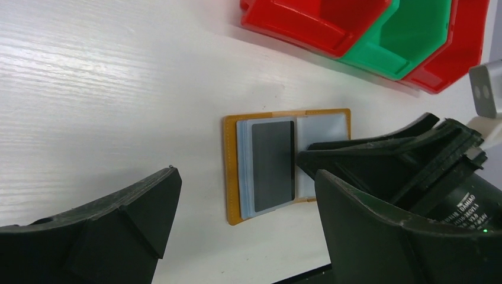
Prompt: I need the length of the dark grey credit card near (x=272, y=134). [millimetres] No need to be exact.
Response: About 85 mm.

Prompt: Estimate the camera's range to the glossy red plastic bin near (x=323, y=25). [millimetres] No need to be exact.
Response: About 229 mm.

Prompt: how far away is the dark grey credit card near (x=272, y=134) from the camera in this shot
[millimetres] No need to be exact.
Response: About 252 mm.

